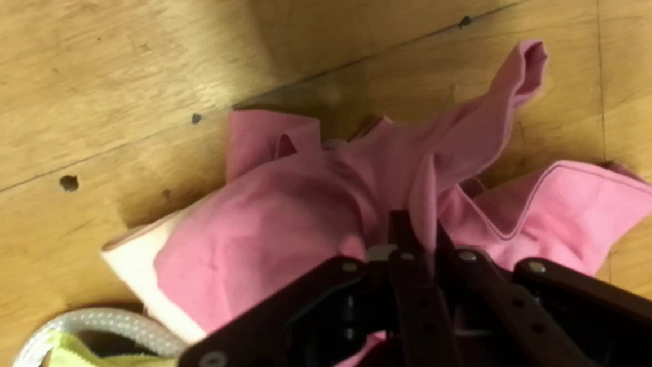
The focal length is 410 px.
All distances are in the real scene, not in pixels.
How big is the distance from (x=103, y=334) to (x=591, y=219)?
29.5 centimetres

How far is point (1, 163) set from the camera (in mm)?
218

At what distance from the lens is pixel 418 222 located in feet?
0.481

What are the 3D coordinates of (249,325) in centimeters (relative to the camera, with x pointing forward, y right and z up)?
(9.6, -1.8, -3.3)

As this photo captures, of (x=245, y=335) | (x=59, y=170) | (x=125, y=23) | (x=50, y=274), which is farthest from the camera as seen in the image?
(x=50, y=274)

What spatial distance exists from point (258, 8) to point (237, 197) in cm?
9.0

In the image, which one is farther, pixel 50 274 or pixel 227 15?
pixel 50 274

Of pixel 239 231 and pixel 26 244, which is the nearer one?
pixel 239 231

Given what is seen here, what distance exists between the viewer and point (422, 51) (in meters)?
0.212

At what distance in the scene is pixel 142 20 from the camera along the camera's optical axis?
19.5 centimetres

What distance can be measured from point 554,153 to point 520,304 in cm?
18.0

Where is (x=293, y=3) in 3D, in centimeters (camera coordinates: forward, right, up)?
(19.7, -1.5, 8.6)

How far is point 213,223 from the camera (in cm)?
19.1

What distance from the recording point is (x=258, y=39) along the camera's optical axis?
0.203 meters

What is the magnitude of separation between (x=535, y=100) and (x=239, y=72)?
0.530 feet

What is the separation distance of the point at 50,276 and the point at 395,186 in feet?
0.696

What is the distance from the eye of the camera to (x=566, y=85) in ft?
0.741

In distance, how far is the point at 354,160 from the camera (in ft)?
0.626

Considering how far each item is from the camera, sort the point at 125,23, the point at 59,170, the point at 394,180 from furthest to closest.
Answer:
the point at 59,170 > the point at 125,23 > the point at 394,180

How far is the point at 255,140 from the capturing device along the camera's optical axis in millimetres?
217

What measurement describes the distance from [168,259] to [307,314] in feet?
0.405

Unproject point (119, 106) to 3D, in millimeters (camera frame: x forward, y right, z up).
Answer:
(211, -103, 38)

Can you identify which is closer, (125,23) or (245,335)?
(245,335)
